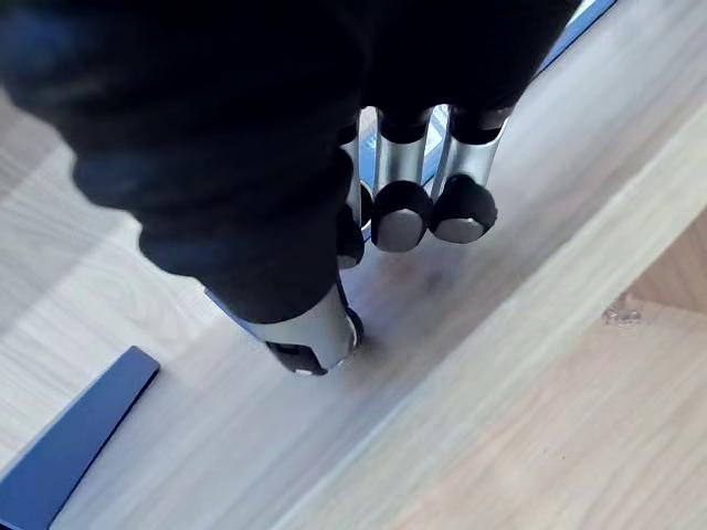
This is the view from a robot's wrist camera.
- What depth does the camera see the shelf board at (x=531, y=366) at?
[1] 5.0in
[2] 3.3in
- [2] 3.3in
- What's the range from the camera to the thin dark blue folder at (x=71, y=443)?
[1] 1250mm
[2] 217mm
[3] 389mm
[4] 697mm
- [2] 217mm
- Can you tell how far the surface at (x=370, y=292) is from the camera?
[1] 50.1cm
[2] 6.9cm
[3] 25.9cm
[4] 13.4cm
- [4] 13.4cm
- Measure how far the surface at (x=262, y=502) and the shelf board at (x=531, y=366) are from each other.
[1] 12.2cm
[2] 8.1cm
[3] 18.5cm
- [2] 8.1cm
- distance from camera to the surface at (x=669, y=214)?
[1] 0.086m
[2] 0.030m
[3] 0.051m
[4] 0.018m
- [1] 0.086m
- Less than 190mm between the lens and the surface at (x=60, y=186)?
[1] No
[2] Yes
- [1] No
